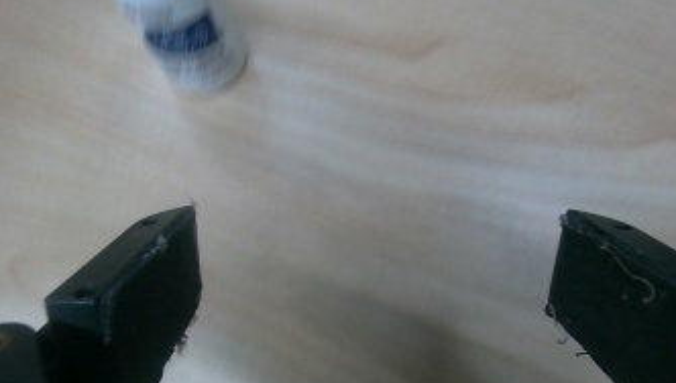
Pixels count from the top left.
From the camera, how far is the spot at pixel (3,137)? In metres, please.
The camera is 0.155m from the spot at pixel (3,137).
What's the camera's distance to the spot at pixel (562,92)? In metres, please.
The depth is 0.159m.
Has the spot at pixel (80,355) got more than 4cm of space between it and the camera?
yes
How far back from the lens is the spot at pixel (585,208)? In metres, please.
About 0.145m.
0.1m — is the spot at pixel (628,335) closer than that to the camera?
yes
